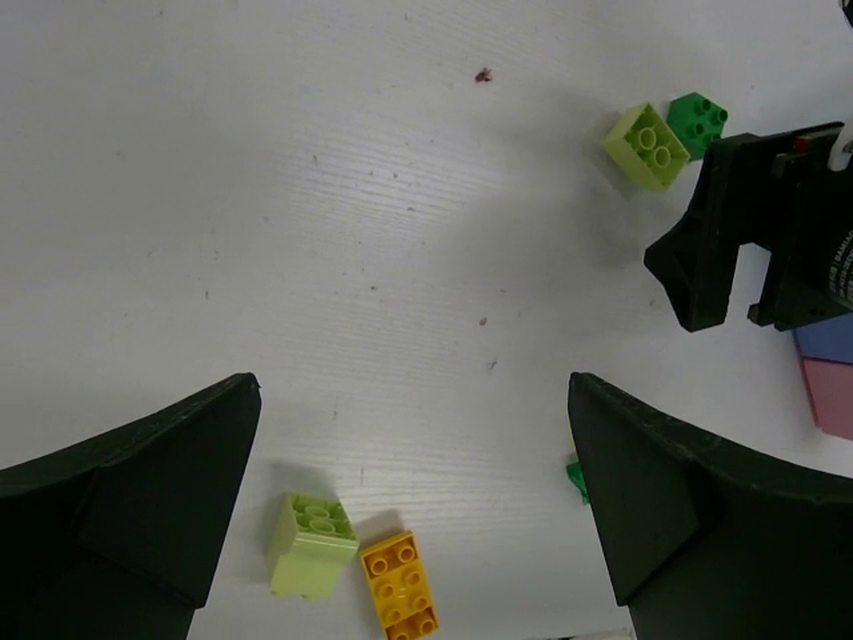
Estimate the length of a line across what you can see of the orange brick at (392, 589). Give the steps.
Physical size ≈ 3.2 cm
Edge pixels: (370, 596), (426, 579)
Size in pixels = √((426 − 370)² + (596 − 579)²) = 59 px
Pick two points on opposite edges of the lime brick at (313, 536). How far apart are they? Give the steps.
Physical size ≈ 4.9 cm
Edge pixels: (304, 597), (319, 497)
Size in pixels = √((319 − 304)² + (597 − 497)²) = 101 px
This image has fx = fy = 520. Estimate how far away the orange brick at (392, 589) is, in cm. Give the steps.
Distance from the camera = focal length × physical size / size in pixels = 520 × 3.2 / 59 = 28.2 cm
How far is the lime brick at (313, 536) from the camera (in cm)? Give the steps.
Distance from the camera = focal length × physical size / size in pixels = 520 × 4.9 / 101 = 25.2 cm
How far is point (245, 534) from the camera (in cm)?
27.4
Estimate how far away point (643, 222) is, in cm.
34.9
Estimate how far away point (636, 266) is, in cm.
35.0
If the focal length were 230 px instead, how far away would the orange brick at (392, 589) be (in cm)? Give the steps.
Distance from the camera = focal length × physical size / size in pixels = 230 × 3.2 / 59 = 12.5 cm
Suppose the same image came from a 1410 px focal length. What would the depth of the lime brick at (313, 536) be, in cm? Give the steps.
Distance from the camera = focal length × physical size / size in pixels = 1410 × 4.9 / 101 = 68.4 cm
